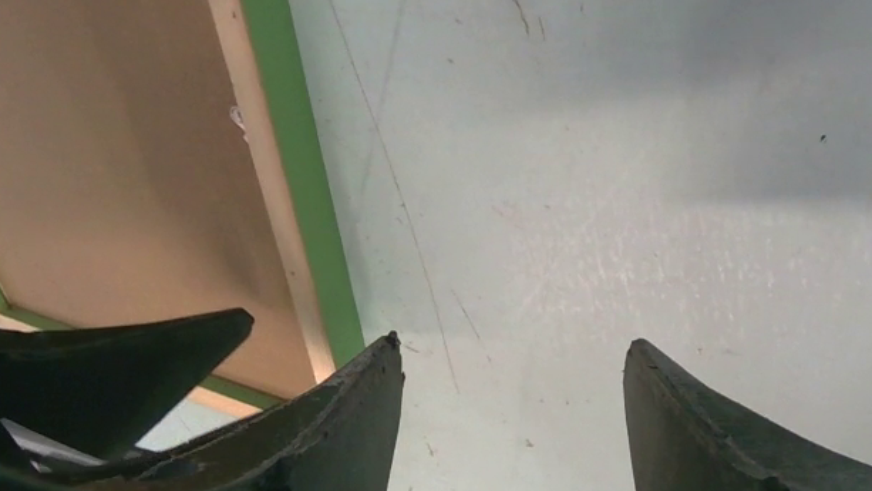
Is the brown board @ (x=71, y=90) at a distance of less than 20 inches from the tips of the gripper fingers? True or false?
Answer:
true
